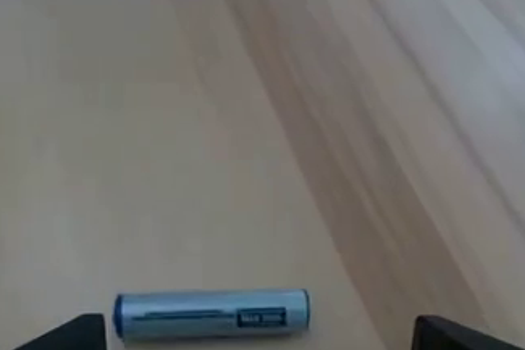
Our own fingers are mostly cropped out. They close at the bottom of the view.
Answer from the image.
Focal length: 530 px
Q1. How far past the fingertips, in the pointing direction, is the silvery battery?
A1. 0.009 meters

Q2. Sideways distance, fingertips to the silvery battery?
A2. 0.004 meters to the left

